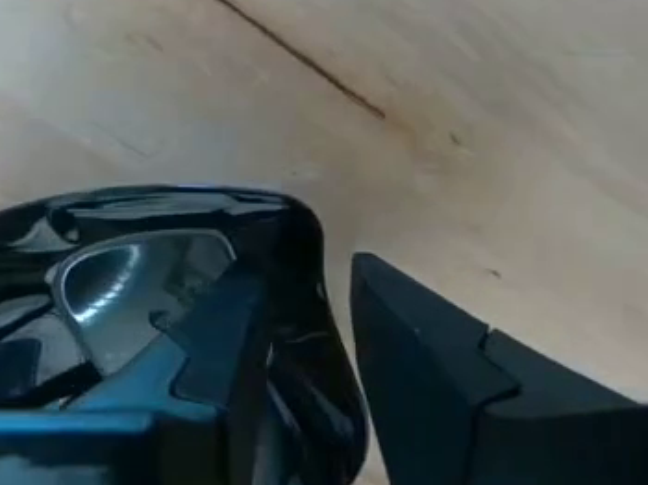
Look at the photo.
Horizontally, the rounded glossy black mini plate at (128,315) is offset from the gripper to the left.
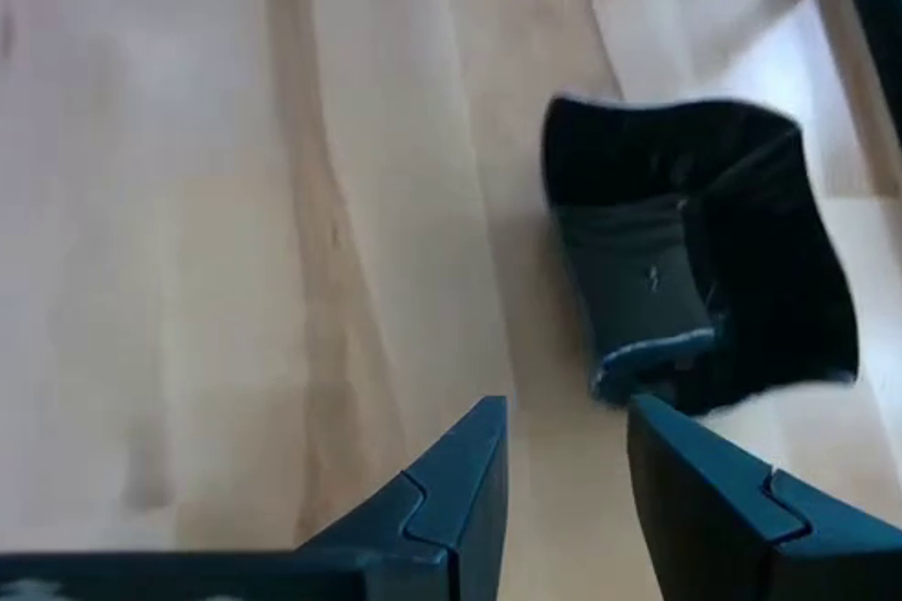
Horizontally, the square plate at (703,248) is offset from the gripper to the right.
